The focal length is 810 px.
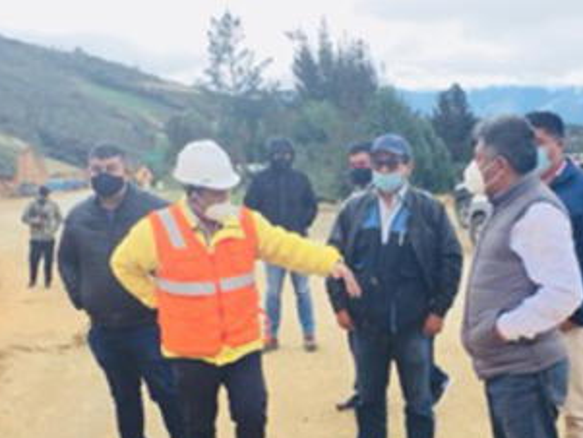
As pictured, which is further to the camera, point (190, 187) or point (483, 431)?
point (483, 431)

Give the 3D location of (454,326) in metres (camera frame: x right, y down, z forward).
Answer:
(1.73, 1.14, 8.51)

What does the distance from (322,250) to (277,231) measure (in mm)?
253

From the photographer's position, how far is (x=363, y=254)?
425 cm

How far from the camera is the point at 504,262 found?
9.99 ft

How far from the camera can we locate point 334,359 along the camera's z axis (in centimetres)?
728

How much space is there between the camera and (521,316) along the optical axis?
9.61 ft

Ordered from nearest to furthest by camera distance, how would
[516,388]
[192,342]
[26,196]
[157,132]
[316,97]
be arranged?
[516,388], [192,342], [316,97], [26,196], [157,132]

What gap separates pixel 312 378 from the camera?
6704 mm

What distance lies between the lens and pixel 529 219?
9.65ft

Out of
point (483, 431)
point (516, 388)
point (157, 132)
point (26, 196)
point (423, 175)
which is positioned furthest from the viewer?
point (157, 132)

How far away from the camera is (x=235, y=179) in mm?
3956

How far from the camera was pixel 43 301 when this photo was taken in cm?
1180

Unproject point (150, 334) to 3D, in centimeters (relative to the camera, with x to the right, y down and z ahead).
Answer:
(-77, 63, 452)

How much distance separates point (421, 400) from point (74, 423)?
9.33ft

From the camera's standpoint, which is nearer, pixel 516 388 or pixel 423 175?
pixel 516 388

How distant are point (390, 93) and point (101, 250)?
22533 mm

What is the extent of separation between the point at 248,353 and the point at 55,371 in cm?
409

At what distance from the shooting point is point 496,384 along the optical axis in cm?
315

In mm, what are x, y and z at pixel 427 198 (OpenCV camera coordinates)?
(724, -109, 4298)

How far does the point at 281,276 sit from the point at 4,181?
1527 inches

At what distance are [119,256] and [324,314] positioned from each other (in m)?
5.57

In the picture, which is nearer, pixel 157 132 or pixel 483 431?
pixel 483 431
